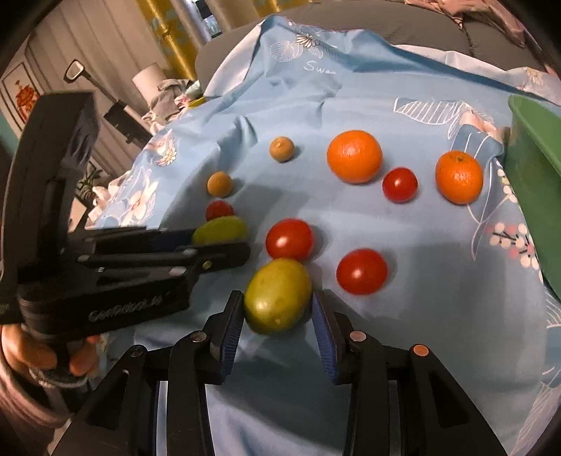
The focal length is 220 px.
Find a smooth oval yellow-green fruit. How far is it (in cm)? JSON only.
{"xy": [279, 290], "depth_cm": 10.4}
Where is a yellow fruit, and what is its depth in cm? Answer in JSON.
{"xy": [219, 186], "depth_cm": 20.2}
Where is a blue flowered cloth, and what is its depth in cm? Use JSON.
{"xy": [433, 102], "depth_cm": 15.4}
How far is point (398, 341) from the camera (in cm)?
9.5
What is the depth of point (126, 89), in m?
0.883
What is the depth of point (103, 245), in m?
0.110
